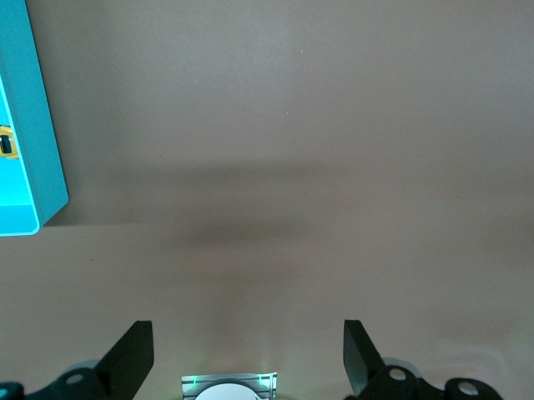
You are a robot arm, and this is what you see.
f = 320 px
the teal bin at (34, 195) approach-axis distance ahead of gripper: 26 centimetres
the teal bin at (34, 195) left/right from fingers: 30 centimetres left
